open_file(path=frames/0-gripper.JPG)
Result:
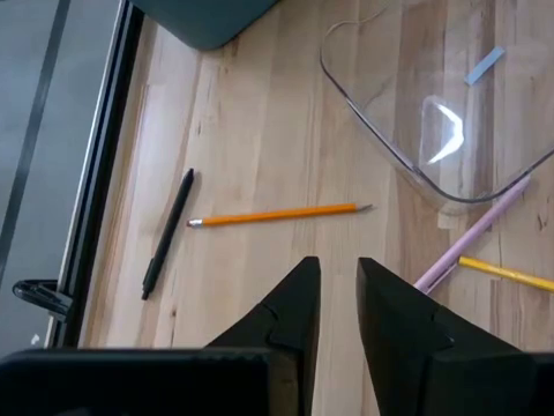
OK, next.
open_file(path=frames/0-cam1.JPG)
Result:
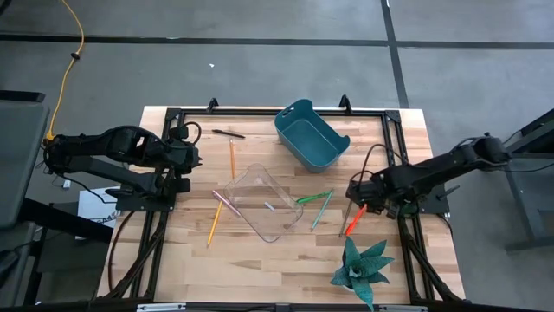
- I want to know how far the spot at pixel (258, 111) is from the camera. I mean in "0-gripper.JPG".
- 40.4 cm
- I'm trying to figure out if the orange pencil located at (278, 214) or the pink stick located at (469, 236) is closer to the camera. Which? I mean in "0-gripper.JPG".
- the pink stick
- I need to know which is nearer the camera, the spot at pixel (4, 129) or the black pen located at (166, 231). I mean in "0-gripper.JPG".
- the black pen located at (166, 231)
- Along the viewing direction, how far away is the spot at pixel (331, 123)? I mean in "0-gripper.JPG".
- 37.3 cm
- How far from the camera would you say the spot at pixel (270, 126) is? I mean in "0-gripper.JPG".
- 39.6 cm
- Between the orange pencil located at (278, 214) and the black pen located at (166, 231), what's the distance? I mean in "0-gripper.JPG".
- 12.5 cm
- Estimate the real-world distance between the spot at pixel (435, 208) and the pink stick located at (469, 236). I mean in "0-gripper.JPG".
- 3.7 cm
